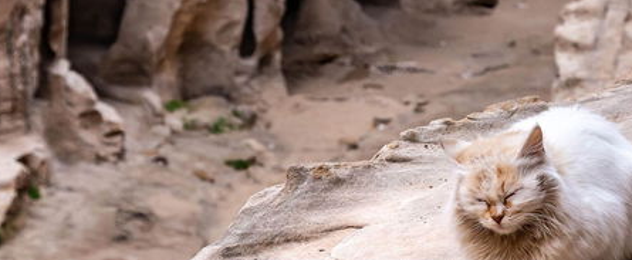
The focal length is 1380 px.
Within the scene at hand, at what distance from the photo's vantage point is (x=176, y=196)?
12.1 meters

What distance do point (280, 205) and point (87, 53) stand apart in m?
9.78

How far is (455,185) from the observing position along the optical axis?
368cm

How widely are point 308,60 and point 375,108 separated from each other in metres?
2.12

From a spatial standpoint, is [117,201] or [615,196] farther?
[117,201]

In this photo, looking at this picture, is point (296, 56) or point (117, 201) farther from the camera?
point (296, 56)

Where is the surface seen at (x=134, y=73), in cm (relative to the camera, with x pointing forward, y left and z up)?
(1428, 188, 59)

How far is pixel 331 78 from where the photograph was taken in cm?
1646

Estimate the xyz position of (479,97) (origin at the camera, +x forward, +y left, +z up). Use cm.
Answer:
(1532, -182, 36)

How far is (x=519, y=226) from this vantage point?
352cm

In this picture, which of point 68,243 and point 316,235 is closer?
point 316,235

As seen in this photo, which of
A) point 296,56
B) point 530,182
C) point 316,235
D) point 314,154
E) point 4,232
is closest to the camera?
point 530,182

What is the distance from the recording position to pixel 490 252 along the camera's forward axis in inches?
142

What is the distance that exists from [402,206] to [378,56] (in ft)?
40.9

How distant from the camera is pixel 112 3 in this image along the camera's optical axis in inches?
583

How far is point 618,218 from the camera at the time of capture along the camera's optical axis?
3597 millimetres

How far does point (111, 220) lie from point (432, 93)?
5.44 metres

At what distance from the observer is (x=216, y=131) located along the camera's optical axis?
14005 mm

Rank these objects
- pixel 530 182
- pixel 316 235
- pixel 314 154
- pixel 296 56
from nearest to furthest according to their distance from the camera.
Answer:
1. pixel 530 182
2. pixel 316 235
3. pixel 314 154
4. pixel 296 56

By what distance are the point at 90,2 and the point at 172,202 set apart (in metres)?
3.67

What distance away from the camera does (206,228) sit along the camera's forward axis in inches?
453

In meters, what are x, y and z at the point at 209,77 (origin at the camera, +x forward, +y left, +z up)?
(14.94, 1.15, 0.57)

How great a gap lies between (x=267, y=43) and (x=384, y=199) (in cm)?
1072
